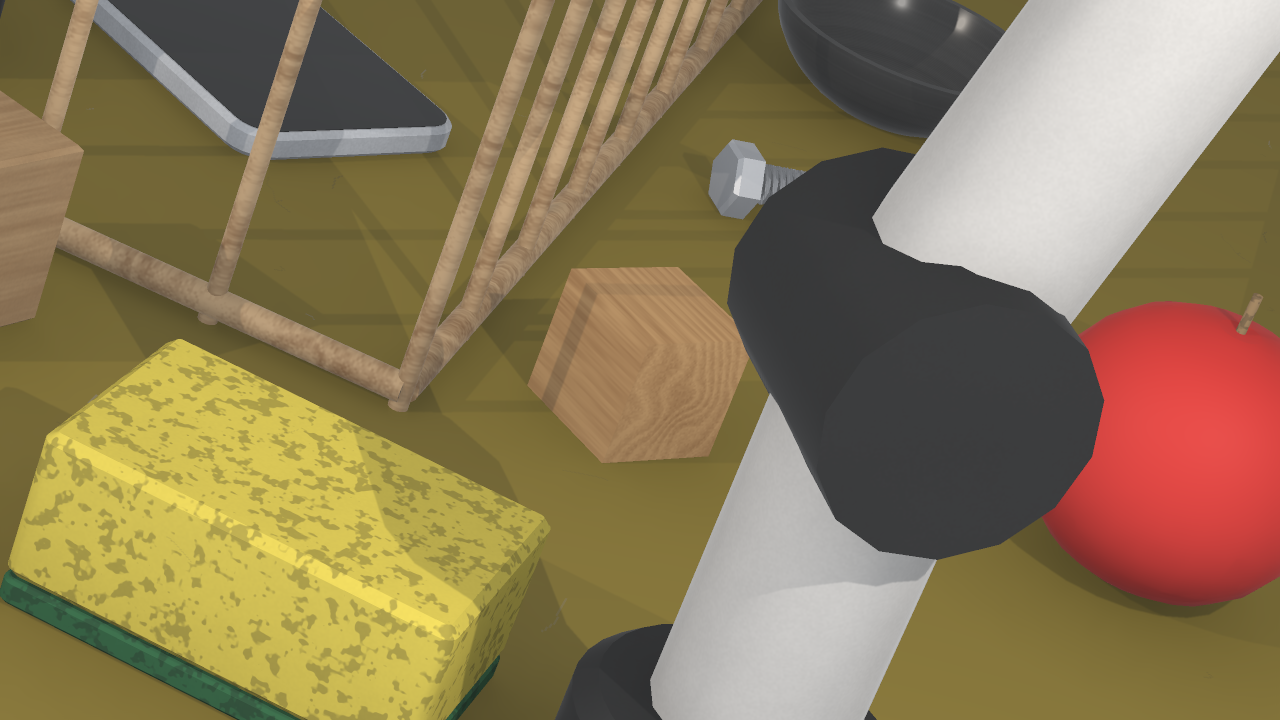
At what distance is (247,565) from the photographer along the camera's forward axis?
1.988 ft

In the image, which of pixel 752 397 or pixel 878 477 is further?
pixel 752 397

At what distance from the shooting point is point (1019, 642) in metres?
0.752

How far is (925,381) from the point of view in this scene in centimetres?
54.8

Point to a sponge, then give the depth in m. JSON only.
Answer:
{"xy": [268, 550], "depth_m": 0.604}

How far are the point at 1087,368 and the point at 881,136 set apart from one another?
0.453 meters

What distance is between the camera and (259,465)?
0.626 metres

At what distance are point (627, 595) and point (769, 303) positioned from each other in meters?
0.151

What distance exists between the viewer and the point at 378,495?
2.072 feet

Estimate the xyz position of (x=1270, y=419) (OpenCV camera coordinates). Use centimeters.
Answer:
(14.7, 1.4, 75.5)

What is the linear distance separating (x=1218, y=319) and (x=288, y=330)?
0.221 meters

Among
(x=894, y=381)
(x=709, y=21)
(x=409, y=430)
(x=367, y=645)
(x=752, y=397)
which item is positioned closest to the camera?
(x=894, y=381)

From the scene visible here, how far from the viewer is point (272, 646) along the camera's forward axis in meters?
0.611

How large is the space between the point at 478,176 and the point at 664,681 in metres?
0.158

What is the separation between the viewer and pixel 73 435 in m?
0.612

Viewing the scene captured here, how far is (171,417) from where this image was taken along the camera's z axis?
63.0cm

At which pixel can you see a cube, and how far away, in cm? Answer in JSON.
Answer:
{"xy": [639, 363], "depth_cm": 74.7}

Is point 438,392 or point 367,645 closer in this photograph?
point 367,645

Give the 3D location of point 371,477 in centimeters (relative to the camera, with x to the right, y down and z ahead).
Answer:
(-5.3, 2.3, 63.6)
